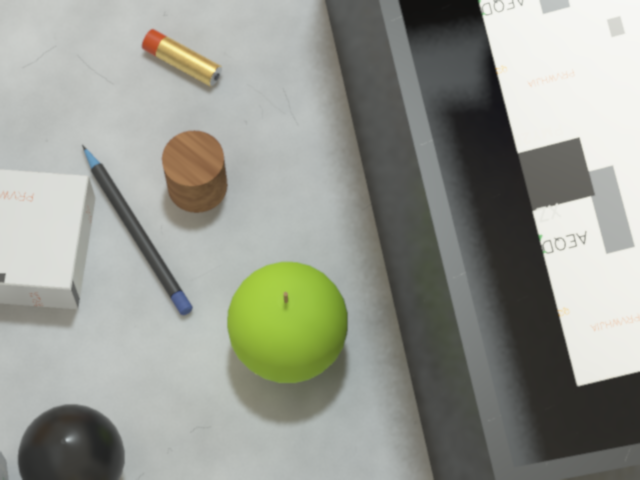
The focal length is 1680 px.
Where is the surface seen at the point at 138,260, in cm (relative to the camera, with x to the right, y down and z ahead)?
(-10.5, 1.2, 97.5)

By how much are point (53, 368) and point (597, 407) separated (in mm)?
305

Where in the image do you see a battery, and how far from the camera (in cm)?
(181, 57), 101.5 cm

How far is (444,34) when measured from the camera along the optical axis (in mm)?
1032

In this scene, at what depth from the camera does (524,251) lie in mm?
972

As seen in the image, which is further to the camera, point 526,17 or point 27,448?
point 27,448

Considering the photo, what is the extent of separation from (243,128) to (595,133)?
0.271 meters

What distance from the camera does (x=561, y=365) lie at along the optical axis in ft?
3.094

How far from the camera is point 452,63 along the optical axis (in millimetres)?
1023

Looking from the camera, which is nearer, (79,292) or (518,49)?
(518,49)

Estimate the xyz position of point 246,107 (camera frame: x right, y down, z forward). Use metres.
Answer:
(-0.044, -0.080, 1.016)

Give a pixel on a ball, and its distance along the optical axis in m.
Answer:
(71, 446), 0.871 m

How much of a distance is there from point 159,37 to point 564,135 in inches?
12.20

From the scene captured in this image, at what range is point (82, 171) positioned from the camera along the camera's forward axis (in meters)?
0.999

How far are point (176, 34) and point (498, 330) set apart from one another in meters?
0.273

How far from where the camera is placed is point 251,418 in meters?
0.935

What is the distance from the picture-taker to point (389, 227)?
3.000 ft

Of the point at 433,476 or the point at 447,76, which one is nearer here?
the point at 433,476

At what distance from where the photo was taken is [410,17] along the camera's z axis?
1.037 metres
